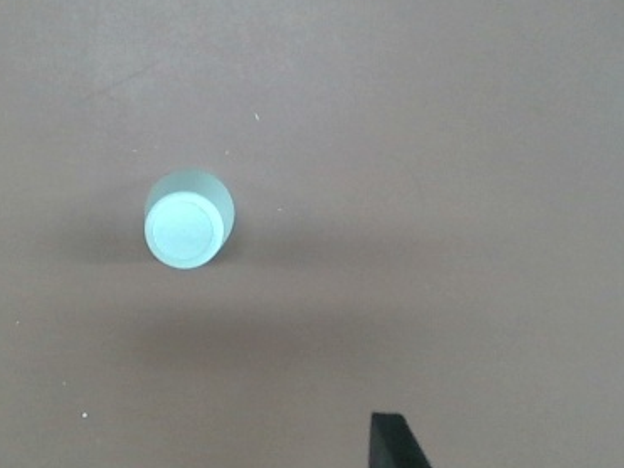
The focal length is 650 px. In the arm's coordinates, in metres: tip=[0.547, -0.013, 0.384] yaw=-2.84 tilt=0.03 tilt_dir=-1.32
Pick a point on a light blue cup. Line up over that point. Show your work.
Light blue cup: at (187, 206)
Going straight down, the gripper lands at: (208, 238)
Error right in the picture ≈ -0.014 m
Error up in the picture ≈ 0.023 m
Picture right, in the arm's axes = (cos(yaw), sin(yaw)) = (cos(-2.84), sin(-2.84)) = (-0.955, -0.297)
Picture up, in the arm's axes = (-sin(yaw), cos(yaw)) = (0.297, -0.955)
Move = error right · picture right + error up · picture up = -0.014 · (-0.955, -0.297) + 0.023 · (0.297, -0.955) = (0.020, -0.018) m
Target = tip + move = (0.547, -0.013) + (0.020, -0.018) = (0.567, -0.031) m
Distance to move = √(0.020² + (-0.018)²) = 0.027 m
Lined up already (within 0.02 m)? 0.027 ≥ 0.02, so no
